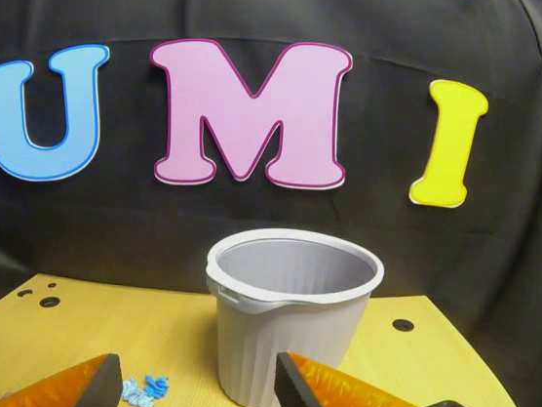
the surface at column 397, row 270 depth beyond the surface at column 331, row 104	13.6 centimeters
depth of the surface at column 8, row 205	57.5 centimeters
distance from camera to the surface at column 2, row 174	54.4 centimeters
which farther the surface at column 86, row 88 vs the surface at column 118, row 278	The surface at column 118, row 278
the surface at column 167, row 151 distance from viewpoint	58.0 centimeters
